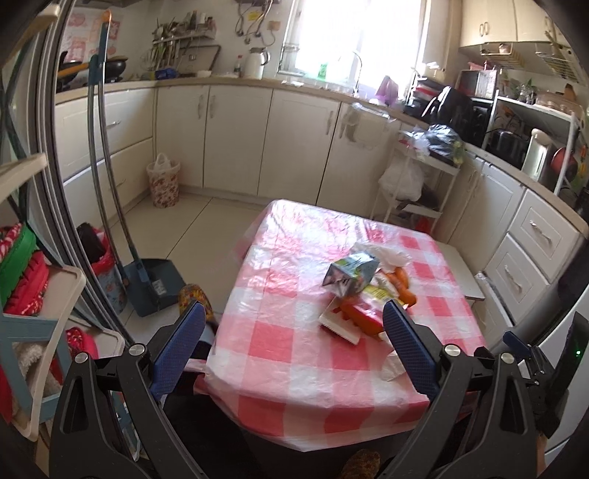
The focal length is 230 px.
closer to camera: the spot at pixel x=387, y=422 or the spot at pixel x=357, y=139? -> the spot at pixel x=387, y=422
depth of the spot at pixel x=122, y=279 -> 63.3 cm
Report the depth value at the spot at pixel x=248, y=347. -> 26.2 cm
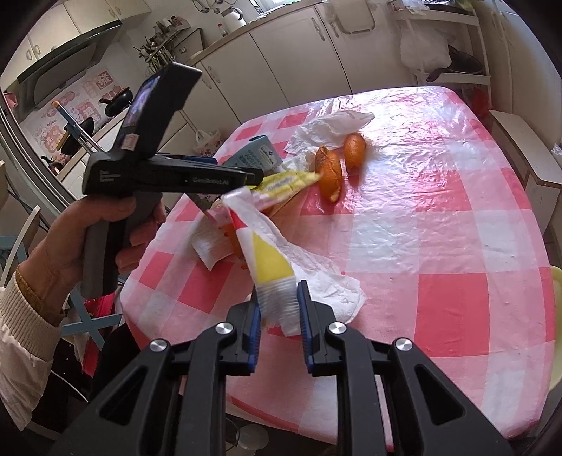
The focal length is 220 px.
closer to camera: the spot at pixel x=371, y=297 or the spot at pixel x=359, y=180? -> the spot at pixel x=371, y=297
depth of the spot at pixel x=423, y=263 -> 12.8 cm
Report the depth value at the spot at pixel x=189, y=131. -> 134.5 cm
